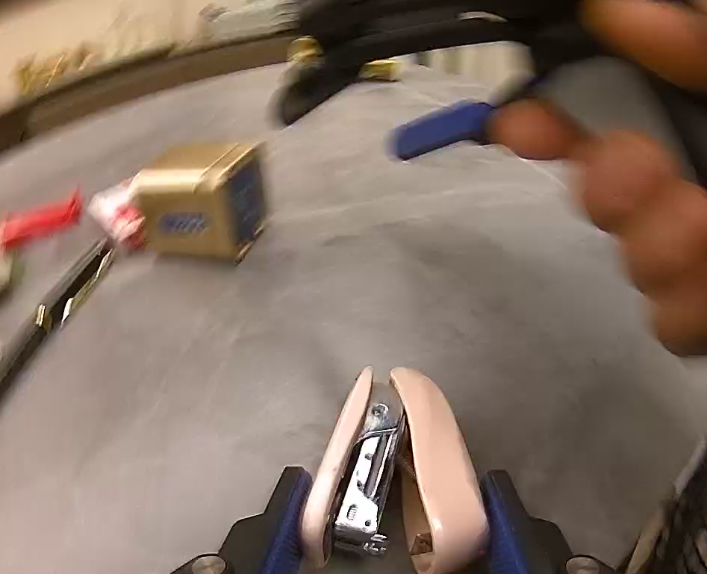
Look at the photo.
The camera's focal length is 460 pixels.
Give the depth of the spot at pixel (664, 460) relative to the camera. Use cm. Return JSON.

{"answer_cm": 11.7}

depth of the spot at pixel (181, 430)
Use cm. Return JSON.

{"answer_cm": 13.6}

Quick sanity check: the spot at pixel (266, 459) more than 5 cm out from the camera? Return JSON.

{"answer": true}

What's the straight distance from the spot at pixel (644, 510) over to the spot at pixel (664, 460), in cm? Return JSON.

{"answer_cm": 2.2}

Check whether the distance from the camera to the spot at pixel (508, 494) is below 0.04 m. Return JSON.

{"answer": false}

